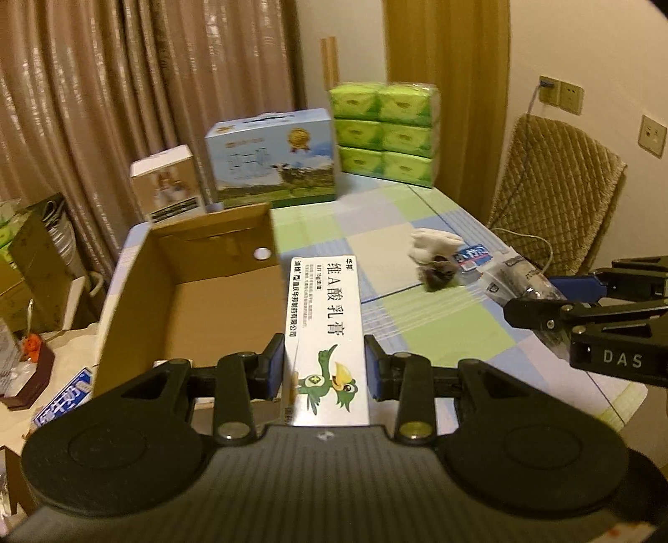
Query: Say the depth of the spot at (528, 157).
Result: 81.7 cm.
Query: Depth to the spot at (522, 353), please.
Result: 36.8 cm.
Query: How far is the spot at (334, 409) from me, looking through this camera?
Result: 12.1 cm.
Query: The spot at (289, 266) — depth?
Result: 57.3 cm.
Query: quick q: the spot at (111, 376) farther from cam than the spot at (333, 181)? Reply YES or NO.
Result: NO.
